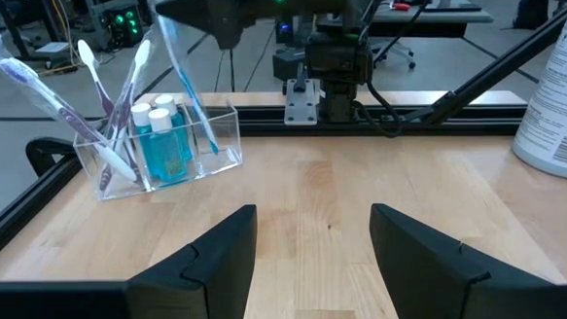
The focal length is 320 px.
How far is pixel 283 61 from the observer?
286.3cm

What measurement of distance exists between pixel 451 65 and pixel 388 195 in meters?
3.43

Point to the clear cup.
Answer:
[223, 141]

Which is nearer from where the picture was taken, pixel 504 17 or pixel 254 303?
pixel 254 303

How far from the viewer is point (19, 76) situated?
1.039 feet

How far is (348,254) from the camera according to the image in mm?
300

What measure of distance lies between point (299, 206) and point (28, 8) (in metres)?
4.83

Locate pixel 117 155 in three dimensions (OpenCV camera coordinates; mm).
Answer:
(-192, -5, 362)

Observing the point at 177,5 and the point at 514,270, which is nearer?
the point at 514,270

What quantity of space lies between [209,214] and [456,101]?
371 mm

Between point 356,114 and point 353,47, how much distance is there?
0.381 feet

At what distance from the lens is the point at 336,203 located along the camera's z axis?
0.36m

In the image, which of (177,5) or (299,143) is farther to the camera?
(299,143)

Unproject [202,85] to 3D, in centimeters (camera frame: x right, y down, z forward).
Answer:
(-75.6, -69.6, 294.3)

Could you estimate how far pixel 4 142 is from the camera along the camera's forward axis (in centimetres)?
216.1

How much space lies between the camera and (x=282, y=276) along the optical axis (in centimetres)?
28.1

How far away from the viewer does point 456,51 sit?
3659 mm

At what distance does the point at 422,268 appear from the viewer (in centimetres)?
7.3
